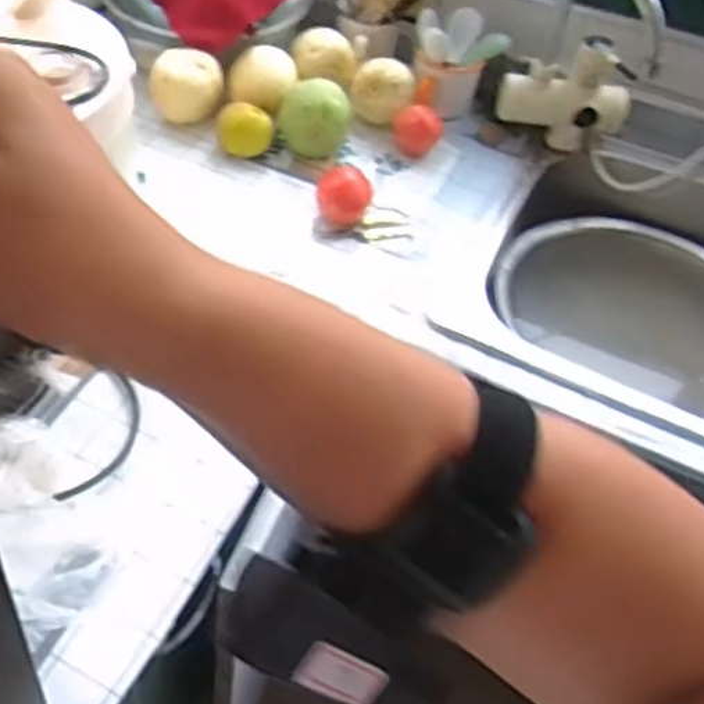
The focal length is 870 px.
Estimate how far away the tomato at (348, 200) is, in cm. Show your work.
Opposite edges: (344, 163), (344, 230)
Actual span ≈ 7.8 cm
Span in pixels = 230 - 163 = 67 px
Distance from the camera = focal length * actual span / span in pixels = 870 * 7.8 / 67 = 101.3 cm
